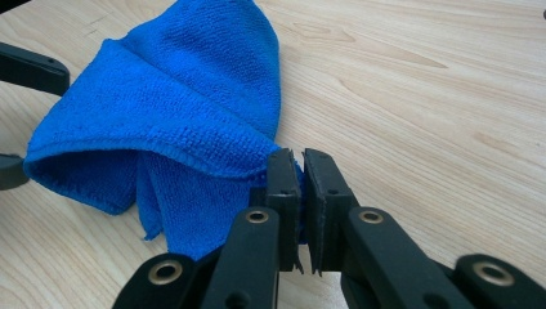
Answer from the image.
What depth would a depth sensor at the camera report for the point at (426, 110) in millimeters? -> 177
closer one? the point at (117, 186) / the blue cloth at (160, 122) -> blue cloth at (160, 122)
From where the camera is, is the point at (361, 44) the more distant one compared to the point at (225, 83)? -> Yes
